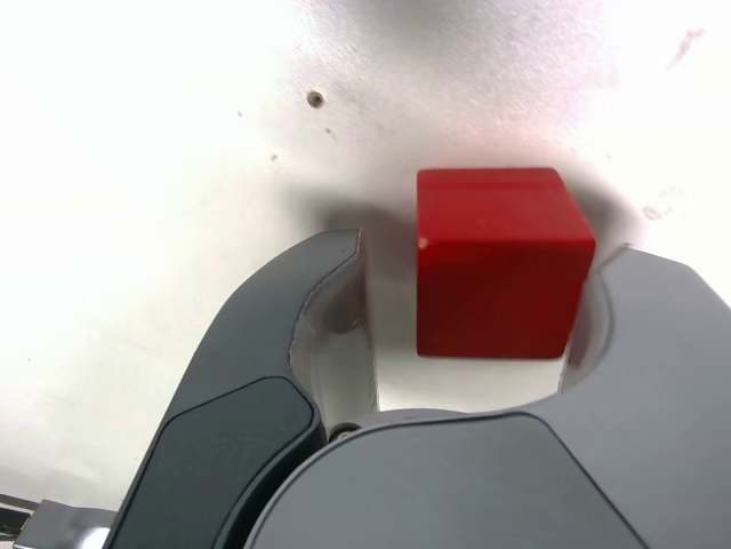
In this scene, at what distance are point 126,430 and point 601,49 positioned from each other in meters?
0.269

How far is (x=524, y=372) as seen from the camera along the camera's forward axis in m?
0.183

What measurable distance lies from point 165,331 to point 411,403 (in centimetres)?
11.3

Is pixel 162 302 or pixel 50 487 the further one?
pixel 50 487

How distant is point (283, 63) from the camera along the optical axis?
0.120 metres

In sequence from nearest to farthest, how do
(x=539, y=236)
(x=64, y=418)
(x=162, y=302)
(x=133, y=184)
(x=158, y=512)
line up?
(x=158, y=512) < (x=539, y=236) < (x=133, y=184) < (x=162, y=302) < (x=64, y=418)

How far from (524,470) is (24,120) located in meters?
0.167

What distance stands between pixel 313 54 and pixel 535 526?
11.5 cm

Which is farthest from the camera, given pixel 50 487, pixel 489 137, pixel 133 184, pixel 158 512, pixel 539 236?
pixel 50 487

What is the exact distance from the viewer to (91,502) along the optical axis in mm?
300

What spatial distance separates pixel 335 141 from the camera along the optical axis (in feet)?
0.432

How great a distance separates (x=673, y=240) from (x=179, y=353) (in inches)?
7.64

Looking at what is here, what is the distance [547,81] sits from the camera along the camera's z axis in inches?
4.57

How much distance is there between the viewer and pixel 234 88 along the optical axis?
125mm

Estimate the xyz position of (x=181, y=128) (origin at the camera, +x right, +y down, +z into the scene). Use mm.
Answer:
(-55, -44, 134)

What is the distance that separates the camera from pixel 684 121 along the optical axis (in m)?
0.118

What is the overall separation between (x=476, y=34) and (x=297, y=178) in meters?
0.064

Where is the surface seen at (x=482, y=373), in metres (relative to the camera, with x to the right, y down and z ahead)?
(0.050, 0.041, 0.185)

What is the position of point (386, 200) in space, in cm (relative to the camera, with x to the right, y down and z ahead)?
(0.8, -2.4, 14.2)

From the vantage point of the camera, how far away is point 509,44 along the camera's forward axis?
0.366ft

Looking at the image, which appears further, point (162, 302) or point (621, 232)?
point (162, 302)

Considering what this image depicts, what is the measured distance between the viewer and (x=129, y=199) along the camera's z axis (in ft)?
0.495

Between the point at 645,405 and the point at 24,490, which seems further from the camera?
the point at 24,490
